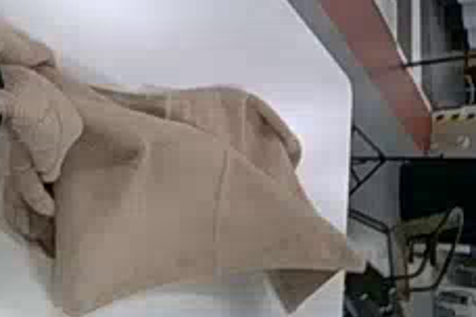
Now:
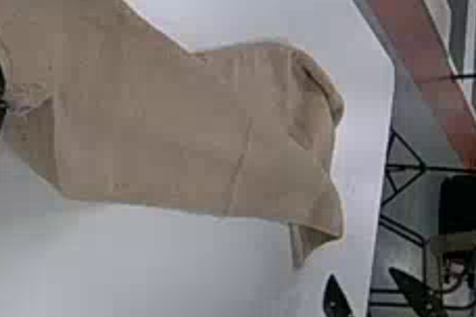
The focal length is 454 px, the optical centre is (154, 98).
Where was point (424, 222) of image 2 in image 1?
[387, 211]
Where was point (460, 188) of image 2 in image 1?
[417, 172]
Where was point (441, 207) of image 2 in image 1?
[401, 191]
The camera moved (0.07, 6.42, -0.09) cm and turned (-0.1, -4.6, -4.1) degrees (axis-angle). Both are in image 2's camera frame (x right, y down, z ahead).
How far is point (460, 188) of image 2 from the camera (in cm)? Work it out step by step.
Match in image 1: (417, 172)
Lens distortion: small
Corrected for the turn = (417, 172) rotated by (0.1, 4.6, 4.1) degrees = (462, 196)
Parallax in y = 196 − 188 = 8 px, too small to triangulate
Depth ≈ 440.0 cm
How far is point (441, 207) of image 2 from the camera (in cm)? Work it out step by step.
Match in image 1: (401, 191)
Lens distortion: small
Corrected for the turn = (401, 191) rotated by (0.1, 4.6, 4.1) degrees = (443, 214)
Parallax in y = 214 − 207 = 7 px, too small to triangulate
Depth ≈ 444.9 cm
